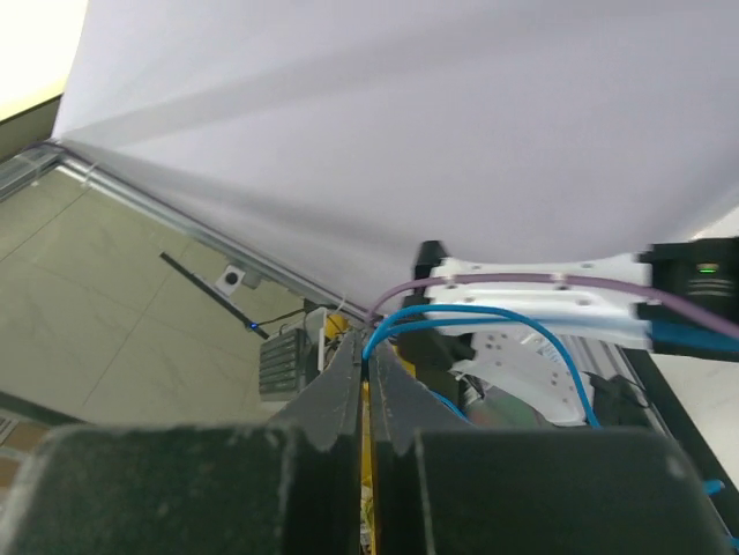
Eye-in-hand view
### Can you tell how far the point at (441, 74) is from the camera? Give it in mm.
640

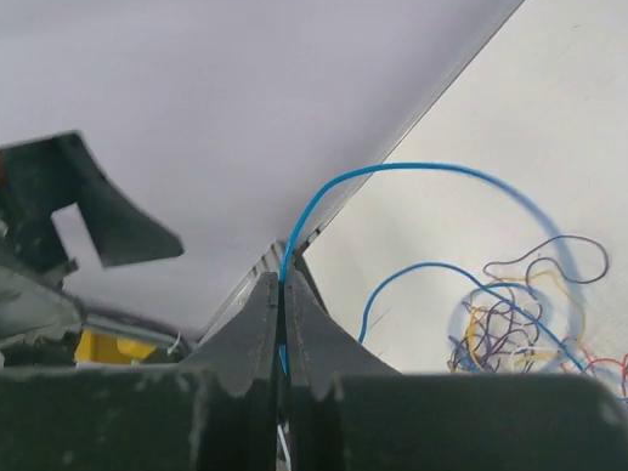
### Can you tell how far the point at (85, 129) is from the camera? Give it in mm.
635

